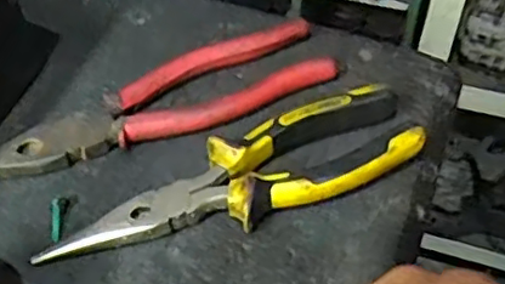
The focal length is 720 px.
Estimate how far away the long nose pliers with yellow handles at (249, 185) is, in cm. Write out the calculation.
Endpoints: (30, 264), (424, 127)
Real size ≈ 20.8 cm
Size in pixels = √((424 − 30)² + (264 − 127)²) = 417 px
Distance from the camera = focal length × real size ÷ size in pixels = 720 × 20.8 ÷ 417 = 35.9 cm
